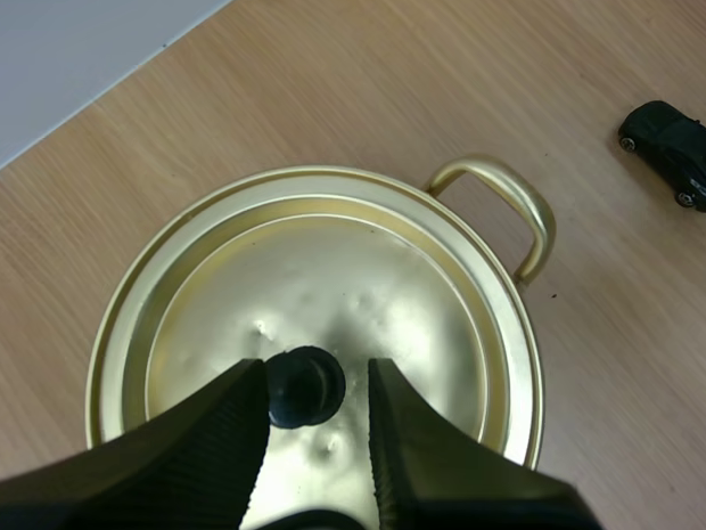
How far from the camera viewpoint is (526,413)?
0.514ft

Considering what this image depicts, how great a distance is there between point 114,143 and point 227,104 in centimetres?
7.5

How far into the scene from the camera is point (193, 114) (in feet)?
0.907

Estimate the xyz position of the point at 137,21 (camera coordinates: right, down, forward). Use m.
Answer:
(-0.140, -0.159, 0.289)

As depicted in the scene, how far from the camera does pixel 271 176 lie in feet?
0.596

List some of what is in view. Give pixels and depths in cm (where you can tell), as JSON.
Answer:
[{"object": "black knob", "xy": [302, 388]}, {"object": "small black car", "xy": [674, 153], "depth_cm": 22.1}, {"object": "table", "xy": [391, 84], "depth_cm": 26.6}, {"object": "pot", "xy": [510, 333], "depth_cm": 16.3}, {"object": "gold lid", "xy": [335, 277], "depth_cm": 17.7}]

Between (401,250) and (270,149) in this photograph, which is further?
(270,149)

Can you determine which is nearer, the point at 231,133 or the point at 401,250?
the point at 401,250

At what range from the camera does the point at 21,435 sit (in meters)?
0.250

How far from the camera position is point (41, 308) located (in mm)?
263

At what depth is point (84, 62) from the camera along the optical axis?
0.289 m

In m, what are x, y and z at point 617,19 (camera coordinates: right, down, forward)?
(0.158, -0.146, 0.257)

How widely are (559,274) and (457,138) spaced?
95 millimetres

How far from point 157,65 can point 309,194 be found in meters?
0.180

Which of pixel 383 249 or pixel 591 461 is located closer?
pixel 383 249

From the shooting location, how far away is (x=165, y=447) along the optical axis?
71mm

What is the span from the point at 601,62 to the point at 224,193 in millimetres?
229

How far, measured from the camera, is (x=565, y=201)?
0.241 metres
